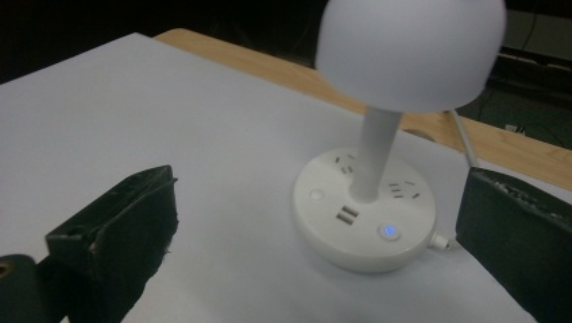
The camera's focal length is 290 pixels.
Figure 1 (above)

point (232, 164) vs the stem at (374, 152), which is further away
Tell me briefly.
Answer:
From the camera's viewpoint, the farther of point (232, 164) and the stem at (374, 152) is point (232, 164).
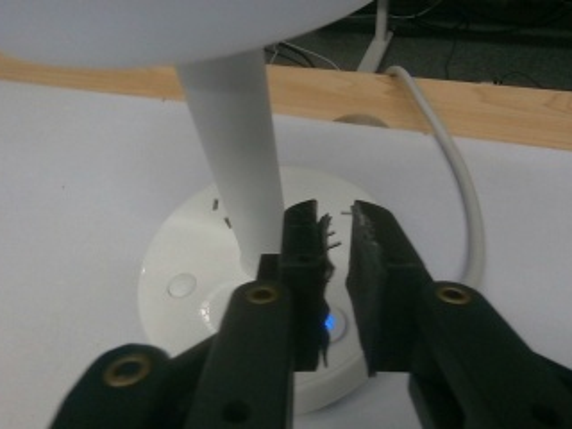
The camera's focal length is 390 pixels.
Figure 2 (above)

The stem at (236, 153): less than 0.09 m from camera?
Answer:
no
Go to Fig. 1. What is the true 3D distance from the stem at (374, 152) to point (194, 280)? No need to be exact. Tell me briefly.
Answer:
The real-world distance between the stem at (374, 152) and point (194, 280) is approximately 0.16 m.
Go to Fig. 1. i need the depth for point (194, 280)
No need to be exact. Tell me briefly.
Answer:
The depth of point (194, 280) is 0.22 m.
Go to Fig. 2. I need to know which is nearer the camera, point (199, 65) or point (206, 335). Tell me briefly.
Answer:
Between point (199, 65) and point (206, 335), the one closer to the camera is point (199, 65).
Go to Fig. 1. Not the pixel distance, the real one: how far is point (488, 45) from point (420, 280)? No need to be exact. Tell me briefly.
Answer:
The direct distance between point (488, 45) and point (420, 280) works out to 0.17 m.
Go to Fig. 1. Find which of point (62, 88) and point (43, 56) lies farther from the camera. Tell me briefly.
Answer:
Of the pair point (62, 88) and point (43, 56), the one farther out is point (43, 56).
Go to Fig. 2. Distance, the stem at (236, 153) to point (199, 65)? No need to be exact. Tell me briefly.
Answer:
The direct distance between the stem at (236, 153) and point (199, 65) works out to 0.03 m.
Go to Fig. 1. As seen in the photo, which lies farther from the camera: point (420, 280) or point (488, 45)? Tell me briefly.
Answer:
Depth comparison of point (420, 280) and point (488, 45): the farther is point (420, 280).
